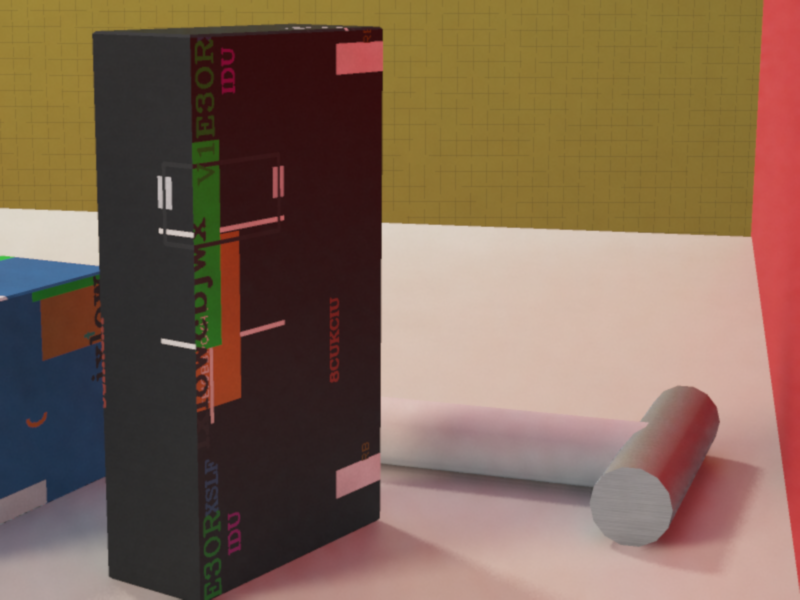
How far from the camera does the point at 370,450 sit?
0.531 metres

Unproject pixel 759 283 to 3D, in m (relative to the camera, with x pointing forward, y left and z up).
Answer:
(0.931, -0.209, 0.010)

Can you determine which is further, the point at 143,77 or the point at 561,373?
the point at 561,373

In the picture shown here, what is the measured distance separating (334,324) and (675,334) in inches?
14.00

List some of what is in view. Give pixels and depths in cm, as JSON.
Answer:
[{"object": "box", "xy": [238, 296], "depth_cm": 46.5}]

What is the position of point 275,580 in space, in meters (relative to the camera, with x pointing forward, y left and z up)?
(0.488, 0.038, -0.085)

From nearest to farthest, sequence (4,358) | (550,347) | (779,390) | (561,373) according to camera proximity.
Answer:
(4,358) < (779,390) < (561,373) < (550,347)

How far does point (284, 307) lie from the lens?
0.483 m

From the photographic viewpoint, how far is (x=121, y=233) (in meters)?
0.461

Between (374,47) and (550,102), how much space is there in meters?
2.850

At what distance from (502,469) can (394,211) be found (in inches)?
109.73

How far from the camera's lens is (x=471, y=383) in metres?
0.722

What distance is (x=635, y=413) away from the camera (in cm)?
67.5

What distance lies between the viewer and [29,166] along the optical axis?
10.845 feet

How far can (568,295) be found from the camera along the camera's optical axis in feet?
3.014

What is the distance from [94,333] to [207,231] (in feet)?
0.444

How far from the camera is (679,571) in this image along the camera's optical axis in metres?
0.498
